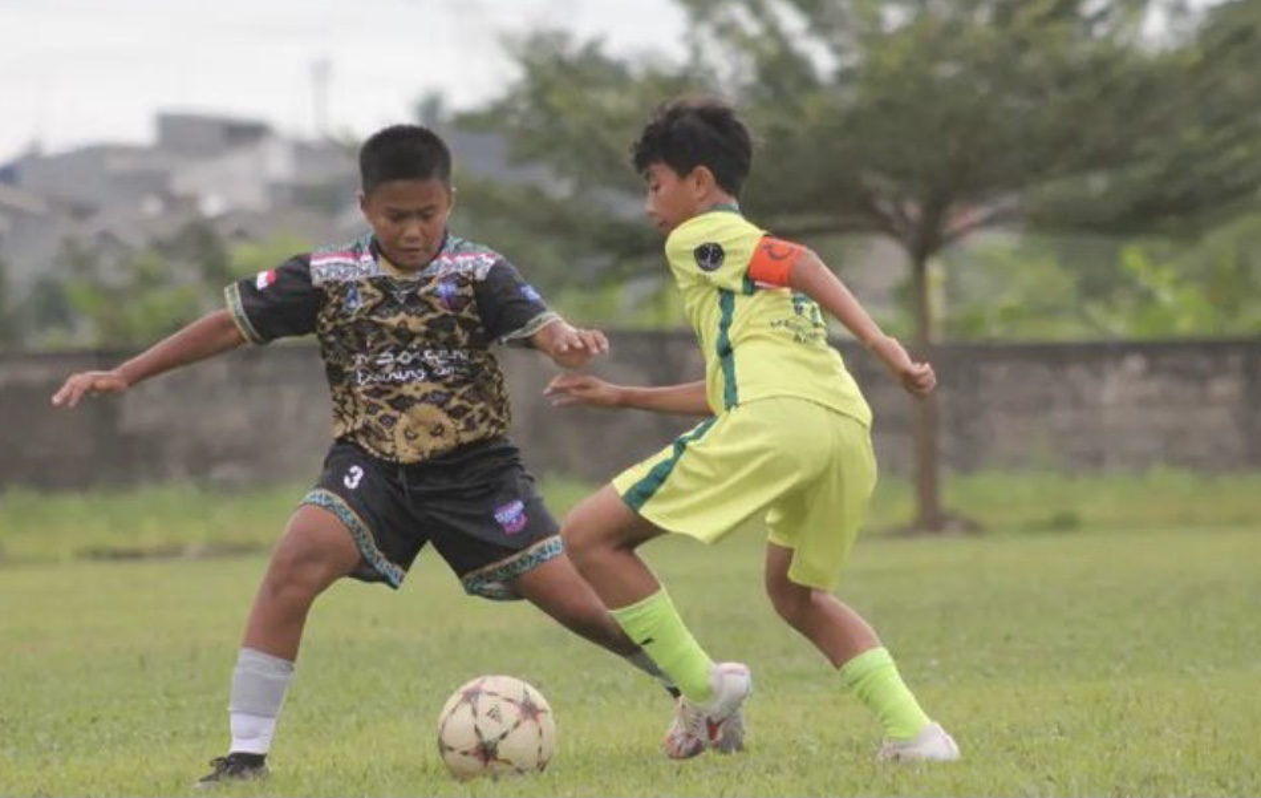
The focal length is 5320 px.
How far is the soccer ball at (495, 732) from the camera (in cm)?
1532.0
